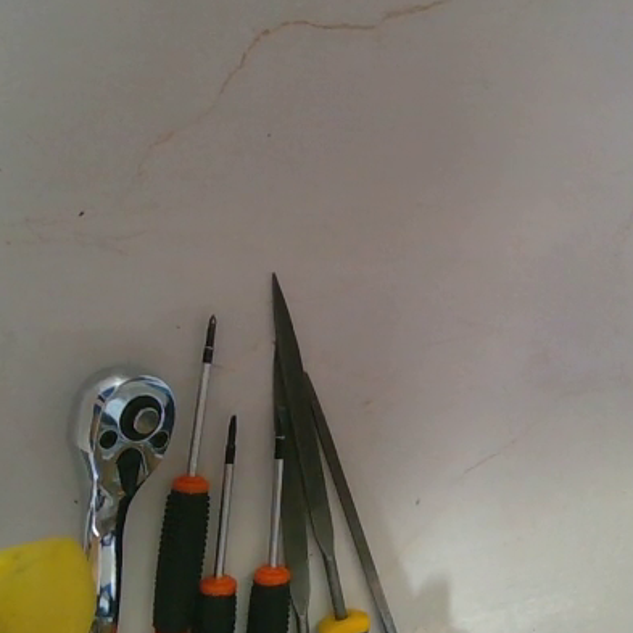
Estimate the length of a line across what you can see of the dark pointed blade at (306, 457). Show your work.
Physical span ≈ 9.4 cm
Endpoints: (272, 276), (326, 557)
Apparent span = √((326 − 272)² + (557 − 276)²) = 286 px
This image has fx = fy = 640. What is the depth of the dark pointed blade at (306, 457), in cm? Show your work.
Distance from the camera = focal length × physical span / apparent span = 640 × 9.4 / 286 = 21.0 cm
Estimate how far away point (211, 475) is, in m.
0.20
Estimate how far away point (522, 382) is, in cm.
23.6
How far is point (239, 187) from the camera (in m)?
0.20
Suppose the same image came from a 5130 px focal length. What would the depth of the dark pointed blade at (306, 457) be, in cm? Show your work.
Distance from the camera = focal length × physical span / apparent span = 5130 × 9.4 / 286 = 168.6 cm
